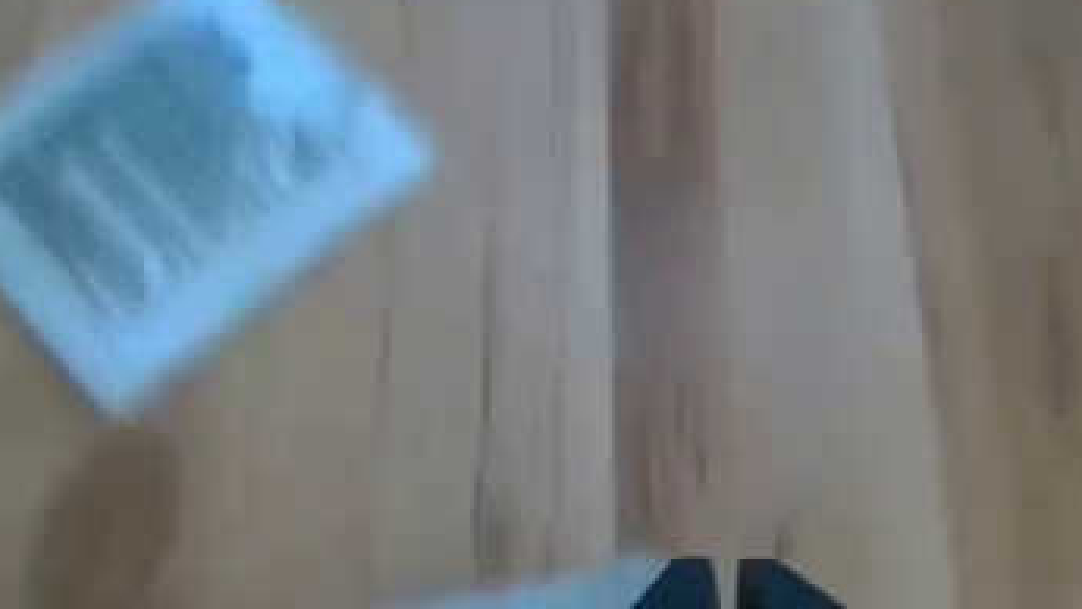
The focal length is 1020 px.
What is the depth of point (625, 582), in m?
0.13
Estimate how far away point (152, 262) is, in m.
0.14
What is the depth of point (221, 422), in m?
0.14
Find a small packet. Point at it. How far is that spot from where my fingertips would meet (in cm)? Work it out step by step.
Where the fingertips would meet: pixel (730, 599), depth ~ 10.9 cm
Small packet: pixel (186, 155), depth ~ 14.8 cm
Ahead = object depth - fingertip depth = 14.8 - 10.9 = 3.9 cm
Right of the fingertips ~ -7.6 cm
Down from the fingertips ~ -5.8 cm
Distance = sqrt(ahead**2 + right**2 + down**2) = sqrt(3.9**2 + (-7.6)**2 + (-5.8)**2) = 10.3 cm
